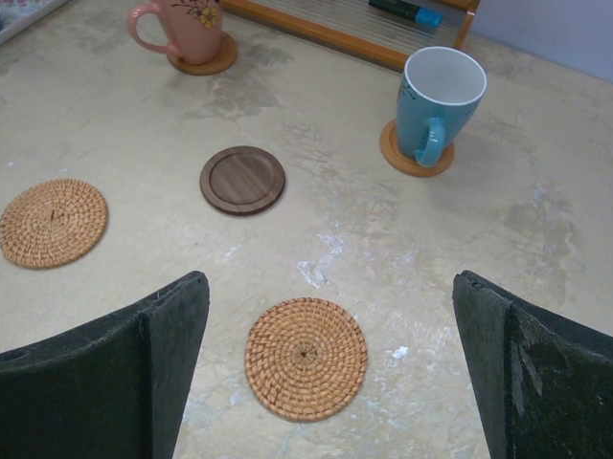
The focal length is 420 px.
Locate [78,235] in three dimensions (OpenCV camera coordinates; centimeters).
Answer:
(-21.9, 0.6, 41.4)

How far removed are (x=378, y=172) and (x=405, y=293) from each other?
0.15 meters

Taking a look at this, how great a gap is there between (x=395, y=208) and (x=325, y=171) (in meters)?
0.09

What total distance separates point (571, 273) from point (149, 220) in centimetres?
43.9

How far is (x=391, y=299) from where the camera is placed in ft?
1.30

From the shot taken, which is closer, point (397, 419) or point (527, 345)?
point (527, 345)

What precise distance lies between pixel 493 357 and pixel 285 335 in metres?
0.28

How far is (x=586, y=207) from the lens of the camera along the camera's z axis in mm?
460

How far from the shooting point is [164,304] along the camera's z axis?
11.4 centimetres

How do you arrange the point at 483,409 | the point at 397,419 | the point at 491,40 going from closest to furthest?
the point at 483,409
the point at 397,419
the point at 491,40

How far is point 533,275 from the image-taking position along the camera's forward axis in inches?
16.27

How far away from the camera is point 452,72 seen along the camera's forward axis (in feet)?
1.39

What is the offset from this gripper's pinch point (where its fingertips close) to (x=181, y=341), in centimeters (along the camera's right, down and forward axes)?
(-4.5, 1.5, -2.5)

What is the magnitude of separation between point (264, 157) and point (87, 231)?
0.19 metres

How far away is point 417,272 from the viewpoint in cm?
41.1

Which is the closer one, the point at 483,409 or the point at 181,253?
the point at 483,409

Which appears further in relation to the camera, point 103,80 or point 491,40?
point 491,40

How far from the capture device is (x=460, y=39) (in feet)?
1.82

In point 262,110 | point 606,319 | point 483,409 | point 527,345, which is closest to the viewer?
point 527,345

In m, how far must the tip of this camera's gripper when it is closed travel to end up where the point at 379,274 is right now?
0.27

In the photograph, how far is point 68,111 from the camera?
19.60 inches

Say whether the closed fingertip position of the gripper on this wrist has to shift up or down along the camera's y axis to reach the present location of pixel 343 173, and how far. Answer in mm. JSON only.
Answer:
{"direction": "up", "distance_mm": 81}

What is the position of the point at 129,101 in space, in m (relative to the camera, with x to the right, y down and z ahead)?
(-0.209, -0.152, 0.510)

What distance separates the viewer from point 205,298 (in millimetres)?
147

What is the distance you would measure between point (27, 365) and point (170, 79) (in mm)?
520

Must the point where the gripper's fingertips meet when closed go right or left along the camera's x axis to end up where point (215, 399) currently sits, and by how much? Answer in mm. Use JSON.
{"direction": "left", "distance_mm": 84}

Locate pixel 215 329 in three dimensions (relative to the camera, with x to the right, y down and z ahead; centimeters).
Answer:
(-8.0, 9.0, 37.7)
